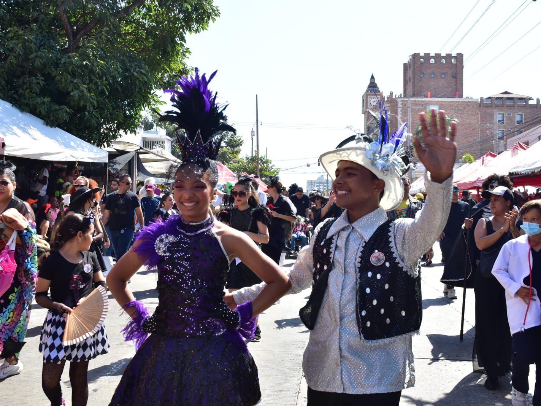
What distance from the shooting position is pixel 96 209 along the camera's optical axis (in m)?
6.49

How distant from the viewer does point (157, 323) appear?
2577 mm

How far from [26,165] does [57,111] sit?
1501mm

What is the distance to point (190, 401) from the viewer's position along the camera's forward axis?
2.38m

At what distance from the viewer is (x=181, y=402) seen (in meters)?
2.39

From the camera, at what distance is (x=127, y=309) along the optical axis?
107 inches

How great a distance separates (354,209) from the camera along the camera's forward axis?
2715 millimetres

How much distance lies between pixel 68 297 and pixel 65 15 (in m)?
11.1

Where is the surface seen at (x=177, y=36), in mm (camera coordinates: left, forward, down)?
(2745, 15321, -4914)

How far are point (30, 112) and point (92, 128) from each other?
89.3 inches

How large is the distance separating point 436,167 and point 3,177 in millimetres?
3897

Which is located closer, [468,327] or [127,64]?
[468,327]

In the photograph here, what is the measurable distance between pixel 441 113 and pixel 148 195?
11.1m

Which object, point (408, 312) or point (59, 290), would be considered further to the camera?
point (59, 290)

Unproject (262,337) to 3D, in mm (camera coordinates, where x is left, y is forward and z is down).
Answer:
(104, 6374, 1645)

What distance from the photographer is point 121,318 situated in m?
7.09

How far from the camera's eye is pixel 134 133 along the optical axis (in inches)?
596

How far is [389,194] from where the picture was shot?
2781mm

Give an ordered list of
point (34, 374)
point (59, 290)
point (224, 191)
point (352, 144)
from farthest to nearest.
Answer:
point (224, 191), point (34, 374), point (59, 290), point (352, 144)

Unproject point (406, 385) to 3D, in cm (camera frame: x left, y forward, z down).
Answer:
(-65, 251, 88)

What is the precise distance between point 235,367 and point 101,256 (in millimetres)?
2909

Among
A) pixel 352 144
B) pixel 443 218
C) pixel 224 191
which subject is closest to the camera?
pixel 443 218

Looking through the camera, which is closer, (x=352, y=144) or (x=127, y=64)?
(x=352, y=144)
